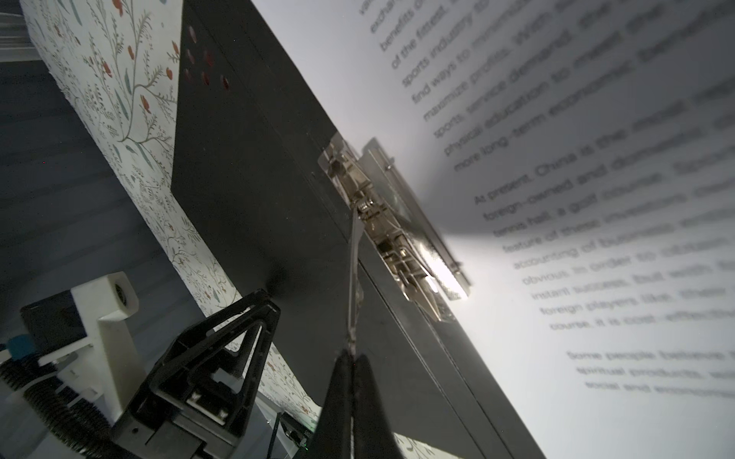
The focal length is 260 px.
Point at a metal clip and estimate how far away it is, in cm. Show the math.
Pixel: (373, 190)
Opposite edges: (336, 134), (445, 301)
Span in pixels = sqrt((445 - 336)**2 + (301 - 134)**2) = 199 px
True span ~ 8.9 cm
Distance from the camera = focal length * true span / span in pixels = 260 * 8.9 / 199 = 11.6 cm
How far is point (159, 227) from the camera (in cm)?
44.0
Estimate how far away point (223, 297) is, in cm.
38.5
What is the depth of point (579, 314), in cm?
8.9
